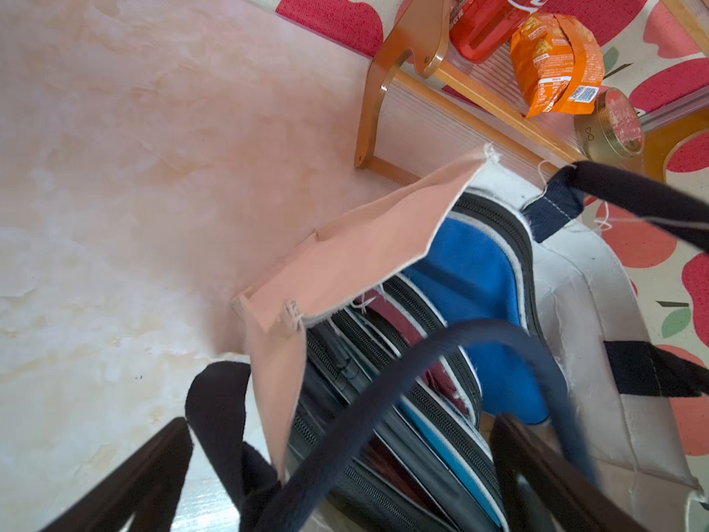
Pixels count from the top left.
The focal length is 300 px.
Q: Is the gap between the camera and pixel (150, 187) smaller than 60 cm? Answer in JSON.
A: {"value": true}
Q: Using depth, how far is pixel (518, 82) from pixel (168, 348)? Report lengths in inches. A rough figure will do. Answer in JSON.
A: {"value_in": 20}
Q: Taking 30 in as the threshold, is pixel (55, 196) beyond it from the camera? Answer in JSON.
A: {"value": false}
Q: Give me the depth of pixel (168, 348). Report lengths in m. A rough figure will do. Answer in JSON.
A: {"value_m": 0.29}
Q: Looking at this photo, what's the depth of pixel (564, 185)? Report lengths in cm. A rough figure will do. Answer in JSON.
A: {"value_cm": 18}
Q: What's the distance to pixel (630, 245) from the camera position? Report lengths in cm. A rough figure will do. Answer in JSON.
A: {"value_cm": 71}
